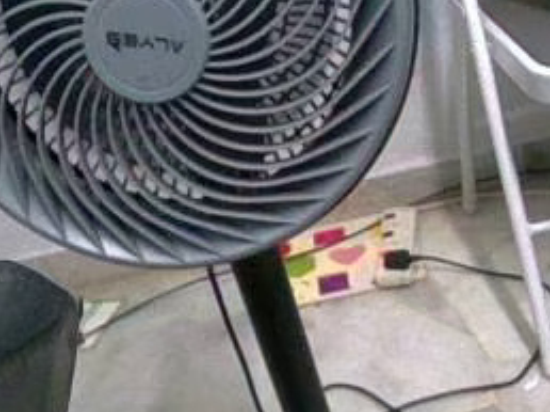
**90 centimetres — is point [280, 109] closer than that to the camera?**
Yes

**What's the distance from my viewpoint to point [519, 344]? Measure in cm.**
110.1 centimetres

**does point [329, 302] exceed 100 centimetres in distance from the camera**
Yes

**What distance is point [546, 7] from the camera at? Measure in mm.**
1047 millimetres

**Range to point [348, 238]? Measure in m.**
1.400 metres

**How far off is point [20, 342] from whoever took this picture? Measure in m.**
0.078 metres

